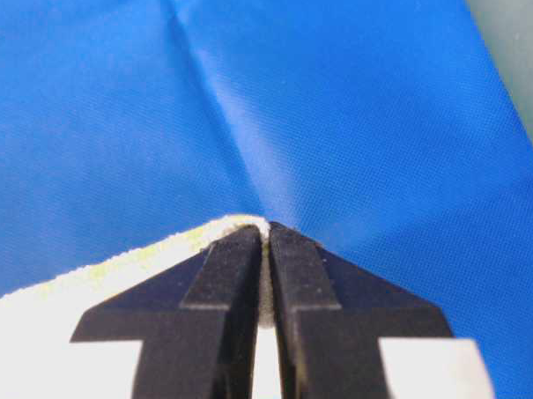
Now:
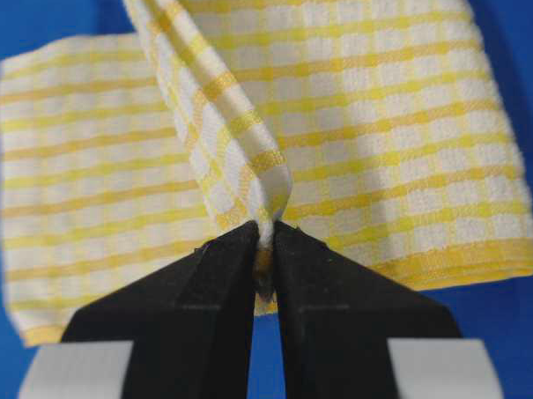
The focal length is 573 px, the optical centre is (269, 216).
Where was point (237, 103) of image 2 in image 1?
out of view
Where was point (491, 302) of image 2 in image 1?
out of view
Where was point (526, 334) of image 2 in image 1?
out of view
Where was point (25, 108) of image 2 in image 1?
out of view
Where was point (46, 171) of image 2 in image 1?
out of view
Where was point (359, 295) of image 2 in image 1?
on the gripper
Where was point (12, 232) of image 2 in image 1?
out of view
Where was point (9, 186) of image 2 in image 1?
out of view
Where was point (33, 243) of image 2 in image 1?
out of view
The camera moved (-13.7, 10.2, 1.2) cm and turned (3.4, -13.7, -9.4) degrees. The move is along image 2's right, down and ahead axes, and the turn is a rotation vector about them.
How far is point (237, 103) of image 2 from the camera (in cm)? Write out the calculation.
Match in image 1: out of view, so can't triangulate
Depth ~ 18.1 cm
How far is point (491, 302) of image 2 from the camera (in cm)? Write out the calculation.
Match in image 1: out of view, so can't triangulate
Depth ~ 21.8 cm
